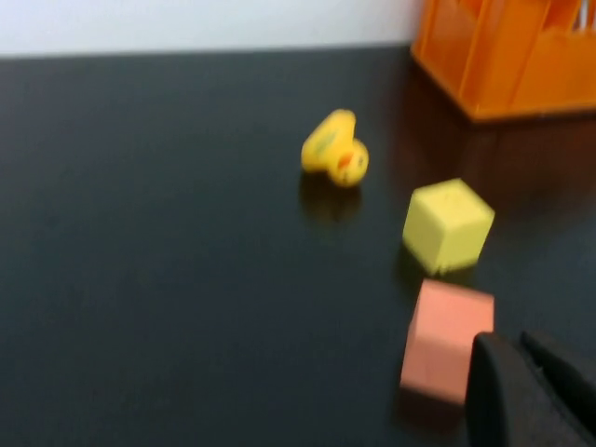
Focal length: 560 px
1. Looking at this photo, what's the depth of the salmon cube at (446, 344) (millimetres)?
Close to 269 mm.
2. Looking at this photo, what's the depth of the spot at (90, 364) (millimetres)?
Close to 286 mm.
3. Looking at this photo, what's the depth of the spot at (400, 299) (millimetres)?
Close to 336 mm.
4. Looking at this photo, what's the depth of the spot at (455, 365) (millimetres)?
Close to 273 mm.
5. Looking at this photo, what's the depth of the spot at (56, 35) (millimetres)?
Close to 533 mm.
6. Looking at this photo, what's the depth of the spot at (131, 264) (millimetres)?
Close to 342 mm.
